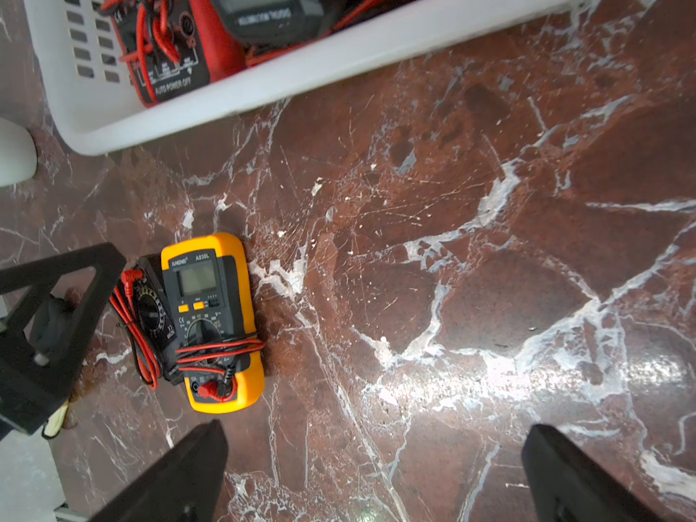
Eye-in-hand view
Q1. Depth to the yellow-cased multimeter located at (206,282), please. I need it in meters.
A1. 0.279

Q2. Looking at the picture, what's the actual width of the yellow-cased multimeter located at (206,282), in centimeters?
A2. 6.8

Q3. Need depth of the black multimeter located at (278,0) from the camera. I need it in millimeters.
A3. 135

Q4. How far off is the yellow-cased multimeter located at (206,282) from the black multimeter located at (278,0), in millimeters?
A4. 215

